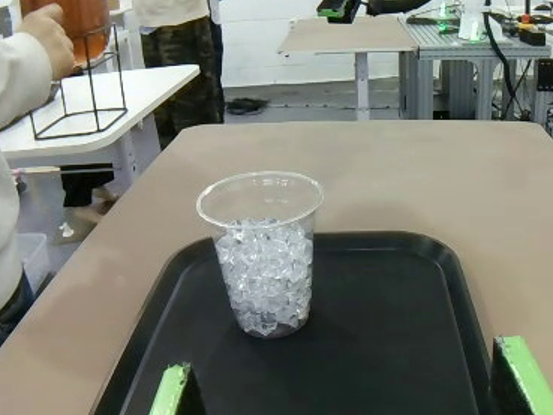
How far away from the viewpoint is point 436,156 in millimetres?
709

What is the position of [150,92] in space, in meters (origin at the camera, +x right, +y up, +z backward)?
(-0.271, 0.242, -1.114)

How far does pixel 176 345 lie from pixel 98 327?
0.080 m

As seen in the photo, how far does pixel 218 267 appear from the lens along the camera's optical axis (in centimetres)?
50.5

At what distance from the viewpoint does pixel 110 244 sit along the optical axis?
56.9 centimetres

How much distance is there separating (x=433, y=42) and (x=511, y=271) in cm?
206.9

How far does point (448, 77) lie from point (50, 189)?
2.331m

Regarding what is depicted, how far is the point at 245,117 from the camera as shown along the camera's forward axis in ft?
12.452

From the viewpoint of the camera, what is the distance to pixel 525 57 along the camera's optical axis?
2141 mm

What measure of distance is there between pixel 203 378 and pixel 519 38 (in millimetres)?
2372

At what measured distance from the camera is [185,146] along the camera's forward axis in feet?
2.719

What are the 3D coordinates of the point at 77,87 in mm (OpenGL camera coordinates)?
(-486, 285, -1230)

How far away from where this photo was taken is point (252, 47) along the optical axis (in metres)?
4.061

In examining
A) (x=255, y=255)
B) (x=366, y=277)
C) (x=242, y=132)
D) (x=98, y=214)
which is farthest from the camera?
(x=98, y=214)

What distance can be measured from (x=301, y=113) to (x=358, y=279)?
3378 mm

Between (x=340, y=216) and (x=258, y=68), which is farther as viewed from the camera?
(x=258, y=68)

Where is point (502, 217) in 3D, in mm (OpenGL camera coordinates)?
(243, -11, -546)

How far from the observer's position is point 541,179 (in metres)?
0.627

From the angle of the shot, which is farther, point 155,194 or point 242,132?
point 242,132

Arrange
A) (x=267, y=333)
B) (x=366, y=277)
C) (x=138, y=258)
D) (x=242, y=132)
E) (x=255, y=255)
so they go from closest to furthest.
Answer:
(x=255, y=255) < (x=267, y=333) < (x=366, y=277) < (x=138, y=258) < (x=242, y=132)

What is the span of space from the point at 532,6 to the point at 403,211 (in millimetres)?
2653

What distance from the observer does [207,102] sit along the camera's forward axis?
257.1 centimetres

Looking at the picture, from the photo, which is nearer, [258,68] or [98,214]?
[98,214]
